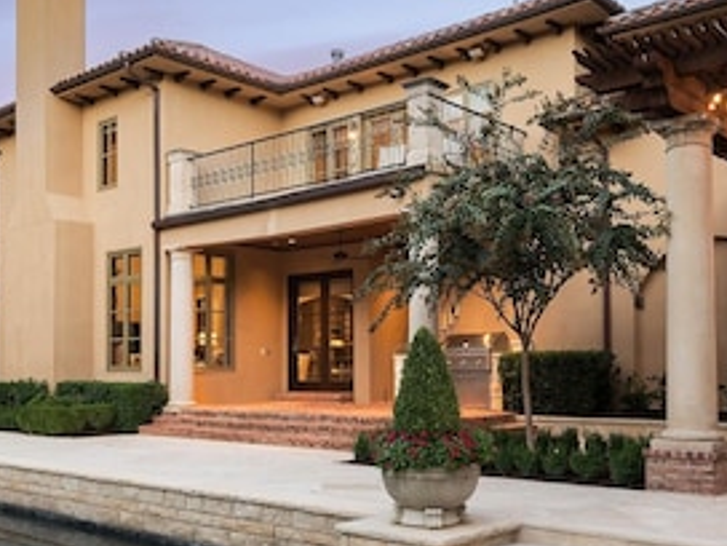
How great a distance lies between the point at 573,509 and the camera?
684 cm

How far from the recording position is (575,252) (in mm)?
8273

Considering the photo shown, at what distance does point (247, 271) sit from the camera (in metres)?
16.7

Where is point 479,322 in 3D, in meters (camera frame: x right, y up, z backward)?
(1.88, -0.84, -14.01)

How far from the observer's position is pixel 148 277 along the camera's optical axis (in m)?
16.1

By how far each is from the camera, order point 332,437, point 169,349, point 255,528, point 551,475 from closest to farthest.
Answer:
point 255,528, point 551,475, point 332,437, point 169,349

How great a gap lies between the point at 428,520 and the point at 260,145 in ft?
39.0

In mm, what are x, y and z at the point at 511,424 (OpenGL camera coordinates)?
(2122, -2198, -12218)

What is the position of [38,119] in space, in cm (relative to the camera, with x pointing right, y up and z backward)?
(-668, 312, -1730)

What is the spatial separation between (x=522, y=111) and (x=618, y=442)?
632cm

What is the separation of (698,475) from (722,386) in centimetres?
483

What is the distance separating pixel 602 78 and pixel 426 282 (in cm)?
262

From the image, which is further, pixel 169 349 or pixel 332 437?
pixel 169 349

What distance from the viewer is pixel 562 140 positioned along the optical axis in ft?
29.6

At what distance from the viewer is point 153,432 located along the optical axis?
1446 cm

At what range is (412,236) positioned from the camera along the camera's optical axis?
29.9 feet

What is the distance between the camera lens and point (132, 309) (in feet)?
54.2

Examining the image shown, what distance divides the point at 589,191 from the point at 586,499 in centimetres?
299

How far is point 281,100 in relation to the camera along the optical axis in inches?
674

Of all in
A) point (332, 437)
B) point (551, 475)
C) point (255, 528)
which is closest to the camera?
point (255, 528)

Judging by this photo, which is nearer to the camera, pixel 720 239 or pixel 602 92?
pixel 602 92

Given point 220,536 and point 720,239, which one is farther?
point 720,239

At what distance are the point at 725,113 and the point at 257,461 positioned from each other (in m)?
6.54
